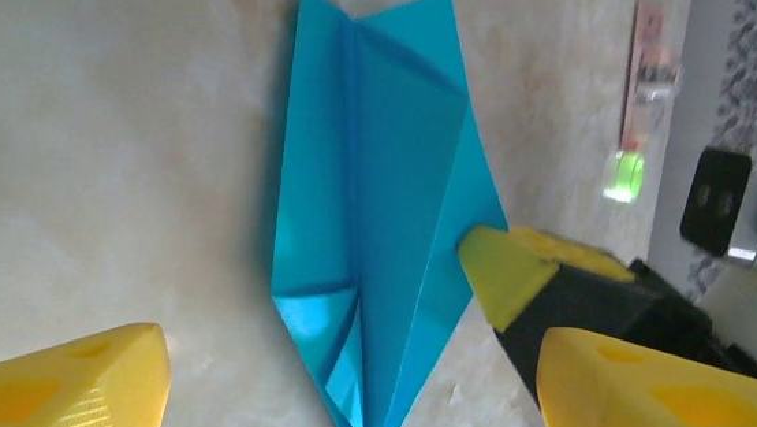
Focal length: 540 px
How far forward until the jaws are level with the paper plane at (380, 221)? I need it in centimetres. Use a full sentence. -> For the fingertips to be even with the paper plane at (380, 221), the arm must advance 8.8 centimetres.
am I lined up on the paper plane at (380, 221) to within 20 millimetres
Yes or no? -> no
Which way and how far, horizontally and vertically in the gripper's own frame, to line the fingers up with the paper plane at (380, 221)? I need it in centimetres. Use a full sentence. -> To center the paper plane at (380, 221) on the tool axis, the gripper moves 0.9 centimetres right and 2.9 centimetres down.
